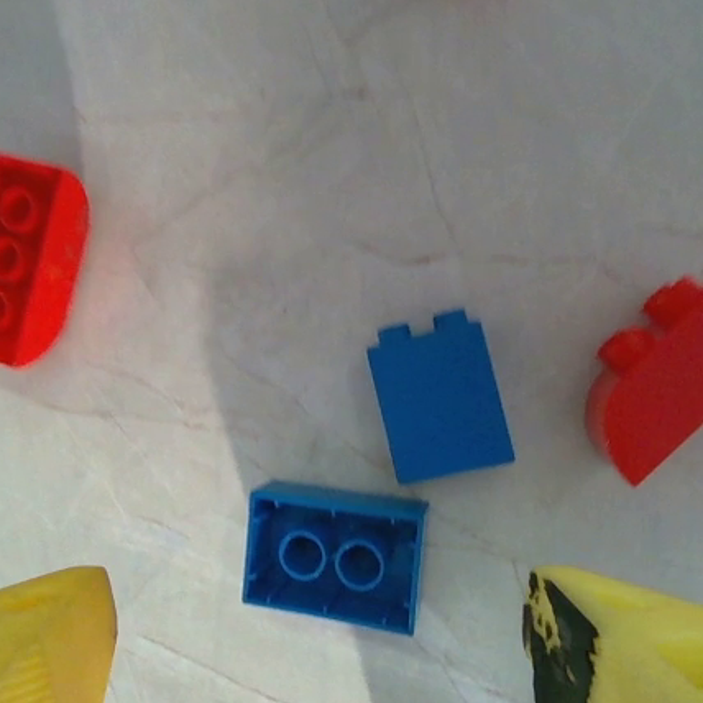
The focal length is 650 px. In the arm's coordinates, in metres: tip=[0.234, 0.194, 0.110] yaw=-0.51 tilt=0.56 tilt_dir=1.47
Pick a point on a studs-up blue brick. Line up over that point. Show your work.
Studs-up blue brick: at (337, 557)
Where the gripper would land: (392, 500)
Gap right in the image ≈ -0.015 m
Gap up in the image ≈ -0.015 m
Image right, in the arm's axes = (cos(yaw), sin(yaw)) = (cos(-0.51), sin(-0.51)) = (0.873, -0.488)
Image up, in the arm's axes = (-sin(yaw), cos(yaw)) = (0.488, 0.873)
Move = gap right × image right + gap up × image up = -0.015 × (0.873, -0.488) + (-0.015) × (0.488, 0.873) = (-0.020, -0.006) m
Goal = tip + move = (0.234, 0.194) + (-0.020, -0.006) = (0.214, 0.188) m
Length of the move = √((-0.020)² + (-0.006)²) = 0.021 m
Lined up before moving (within 0.02 m)? 0.021 ≥ 0.02, so no
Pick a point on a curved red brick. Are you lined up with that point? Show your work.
Curved red brick: at (690, 368)
Where the gripper would land: (392, 500)
Gap right in the image ≈ 0.069 m
Gap up in the image ≈ 0.033 m
Image right, in the arm's axes = (cos(yaw), sin(yaw)) = (cos(-0.51), sin(-0.51)) = (0.873, -0.488)
Image up, in the arm's axes = (-sin(yaw), cos(yaw)) = (0.488, 0.873)
Move = gap right × image right + gap up × image up = 0.069 × (0.873, -0.488) + 0.033 × (0.488, 0.873) = (0.076, -0.005) m
Goal = tip + move = (0.234, 0.194) + (0.076, -0.005) = (0.310, 0.189) m
Length of the move = √(0.076² + (-0.005)²) = 0.076 m
Lined up (within 0.02 m)? 0.076 ≥ 0.02, so no
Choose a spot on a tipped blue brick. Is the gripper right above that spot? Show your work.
Tipped blue brick: at (441, 396)
Where the gripper would land: (392, 500)
Gap right in the image ≈ 0.013 m
Gap up in the image ≈ 0.028 m
Image right, in the arm's axes = (cos(yaw), sin(yaw)) = (cos(-0.51), sin(-0.51)) = (0.873, -0.488)
Image up, in the arm's axes = (-sin(yaw), cos(yaw)) = (0.488, 0.873)
Move = gap right × image right + gap up × image up = 0.013 × (0.873, -0.488) + 0.028 × (0.488, 0.873) = (0.025, 0.018) m
Goal = tip + move = (0.234, 0.194) + (0.025, 0.018) = (0.259, 0.212) m
Length of the move = √(0.025² + 0.018²) = 0.031 m
Lined up (within 0.02 m)? 0.031 ≥ 0.02, so no
